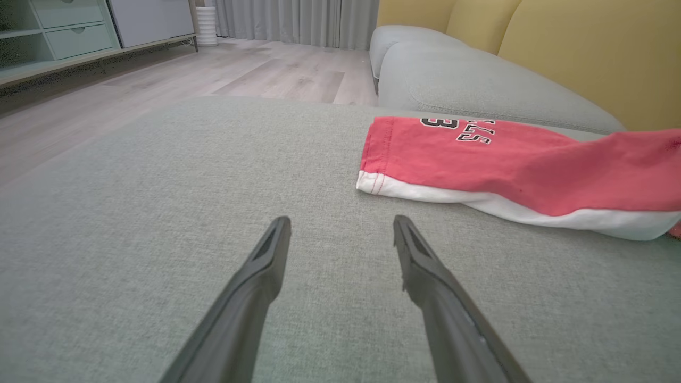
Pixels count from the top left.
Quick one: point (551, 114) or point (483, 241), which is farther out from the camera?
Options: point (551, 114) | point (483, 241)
point (551, 114)
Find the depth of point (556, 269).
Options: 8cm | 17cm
17cm
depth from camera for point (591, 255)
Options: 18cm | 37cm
18cm
